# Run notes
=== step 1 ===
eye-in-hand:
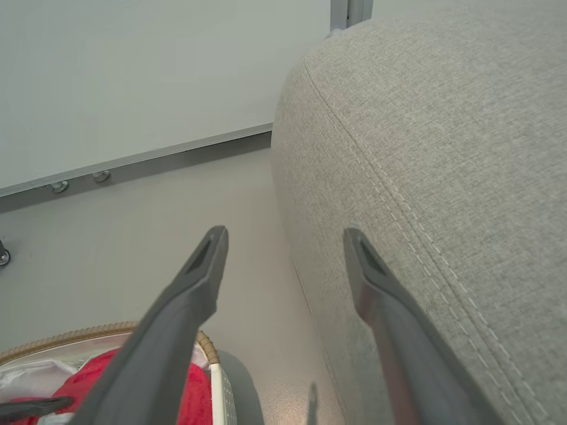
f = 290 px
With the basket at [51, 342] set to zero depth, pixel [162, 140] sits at 0.301 m.
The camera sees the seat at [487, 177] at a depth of 0.138 m.
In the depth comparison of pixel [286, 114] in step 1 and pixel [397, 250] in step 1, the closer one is pixel [397, 250] in step 1.
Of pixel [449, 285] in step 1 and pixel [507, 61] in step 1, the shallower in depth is pixel [449, 285] in step 1.
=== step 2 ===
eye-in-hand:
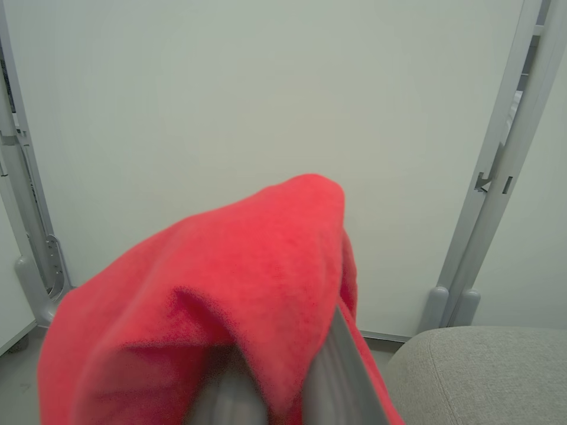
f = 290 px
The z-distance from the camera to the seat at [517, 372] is 0.319 m.
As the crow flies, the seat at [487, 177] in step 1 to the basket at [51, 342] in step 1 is 0.425 m.
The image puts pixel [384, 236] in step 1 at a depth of 0.156 m.
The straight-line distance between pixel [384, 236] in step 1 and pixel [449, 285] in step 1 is 0.040 m.
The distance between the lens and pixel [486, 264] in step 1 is 0.122 m.
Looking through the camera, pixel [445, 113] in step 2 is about 0.533 m away.
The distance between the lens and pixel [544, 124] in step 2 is 0.519 m.
